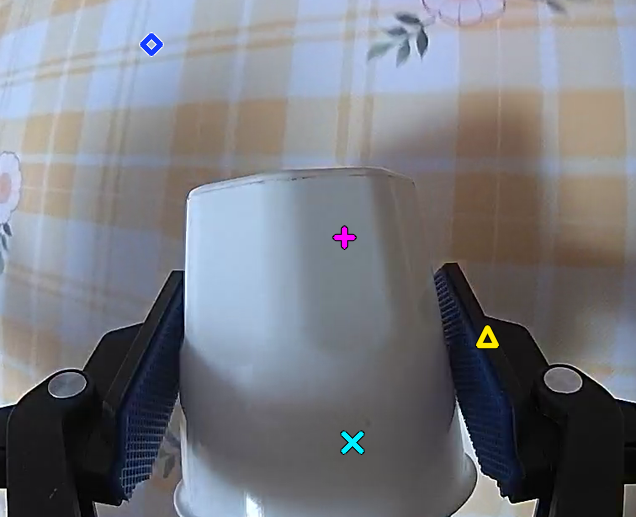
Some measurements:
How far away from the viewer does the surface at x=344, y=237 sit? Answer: about 3.6 inches
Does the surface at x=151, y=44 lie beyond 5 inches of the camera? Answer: yes
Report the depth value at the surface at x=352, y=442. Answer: about 3.3 inches
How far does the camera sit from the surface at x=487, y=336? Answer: about 3.6 inches
